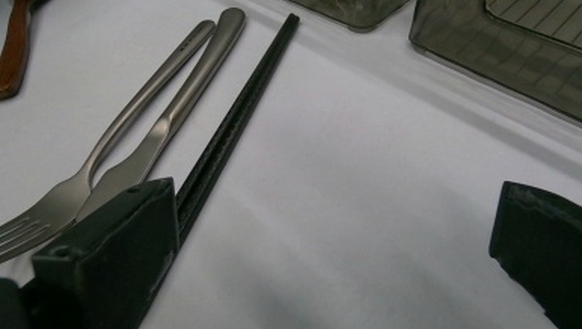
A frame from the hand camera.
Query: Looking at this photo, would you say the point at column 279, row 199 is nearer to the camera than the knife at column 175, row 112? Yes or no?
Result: Yes.
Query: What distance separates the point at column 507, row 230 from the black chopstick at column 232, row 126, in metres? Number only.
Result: 0.123
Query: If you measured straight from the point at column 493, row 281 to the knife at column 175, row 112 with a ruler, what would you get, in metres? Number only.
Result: 0.158
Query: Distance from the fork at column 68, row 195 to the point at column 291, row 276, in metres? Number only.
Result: 0.108
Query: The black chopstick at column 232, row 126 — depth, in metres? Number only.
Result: 0.164
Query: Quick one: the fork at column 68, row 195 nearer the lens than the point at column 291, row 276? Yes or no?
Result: No.
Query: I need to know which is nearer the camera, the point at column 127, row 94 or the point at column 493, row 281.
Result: point at column 493, row 281
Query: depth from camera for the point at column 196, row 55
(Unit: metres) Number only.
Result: 0.205
